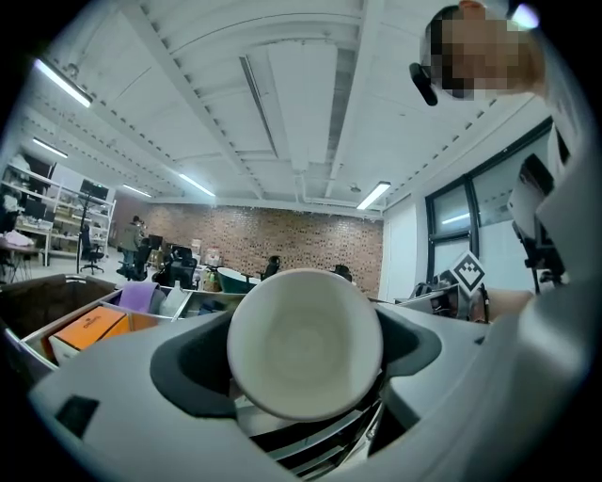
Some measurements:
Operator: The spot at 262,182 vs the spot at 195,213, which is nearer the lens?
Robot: That's the spot at 262,182.
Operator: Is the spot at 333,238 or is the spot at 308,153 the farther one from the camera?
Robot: The spot at 333,238 is the farther one.
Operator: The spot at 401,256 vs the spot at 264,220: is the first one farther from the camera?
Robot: no
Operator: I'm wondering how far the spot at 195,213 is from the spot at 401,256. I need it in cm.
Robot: Around 563 cm, point to point.
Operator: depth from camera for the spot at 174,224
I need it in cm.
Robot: That's 369 cm.
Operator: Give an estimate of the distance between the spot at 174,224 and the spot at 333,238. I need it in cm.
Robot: approx 497 cm
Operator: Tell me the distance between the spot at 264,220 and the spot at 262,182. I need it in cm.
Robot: They're about 101 cm apart.
